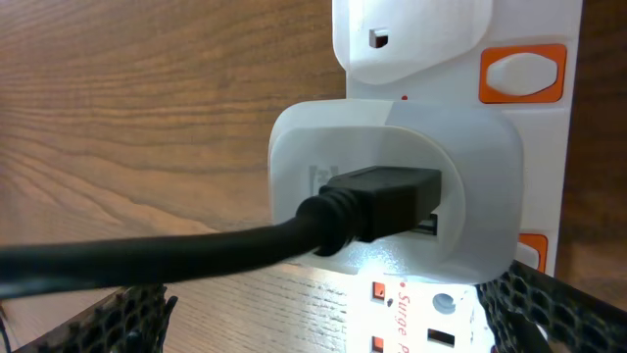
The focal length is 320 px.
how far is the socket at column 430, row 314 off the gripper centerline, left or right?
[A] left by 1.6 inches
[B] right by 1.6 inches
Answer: [B] right by 1.6 inches
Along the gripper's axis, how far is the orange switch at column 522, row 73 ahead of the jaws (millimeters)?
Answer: 20 millimeters
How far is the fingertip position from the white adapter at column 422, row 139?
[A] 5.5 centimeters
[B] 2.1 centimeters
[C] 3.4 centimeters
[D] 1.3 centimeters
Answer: [A] 5.5 centimeters
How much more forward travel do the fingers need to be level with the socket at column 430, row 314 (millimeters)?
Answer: 7 millimeters
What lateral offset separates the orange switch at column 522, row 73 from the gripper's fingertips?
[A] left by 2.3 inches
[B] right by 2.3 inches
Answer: [B] right by 2.3 inches
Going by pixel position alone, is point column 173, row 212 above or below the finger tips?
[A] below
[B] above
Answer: [B] above
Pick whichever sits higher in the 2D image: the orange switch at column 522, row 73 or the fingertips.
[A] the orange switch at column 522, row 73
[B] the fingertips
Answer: [A] the orange switch at column 522, row 73
